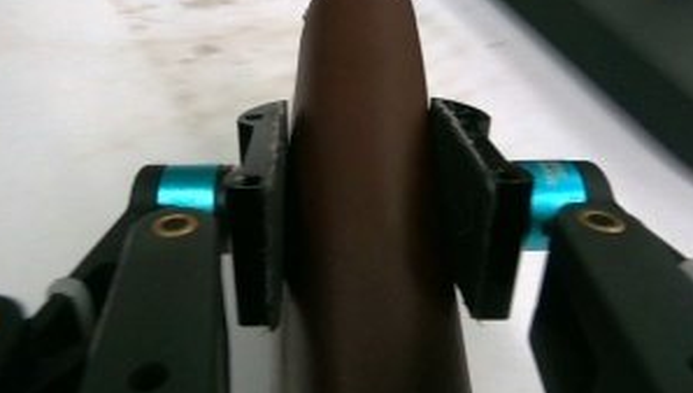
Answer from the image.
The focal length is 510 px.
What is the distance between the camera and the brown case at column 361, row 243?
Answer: about 9.2 centimeters
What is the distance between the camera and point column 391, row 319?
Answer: about 8.5 centimeters
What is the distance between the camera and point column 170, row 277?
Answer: about 6.4 centimeters
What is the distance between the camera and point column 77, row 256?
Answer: about 15.3 centimeters
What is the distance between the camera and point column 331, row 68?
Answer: about 12.1 centimeters
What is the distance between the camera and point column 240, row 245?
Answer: about 8.3 centimeters
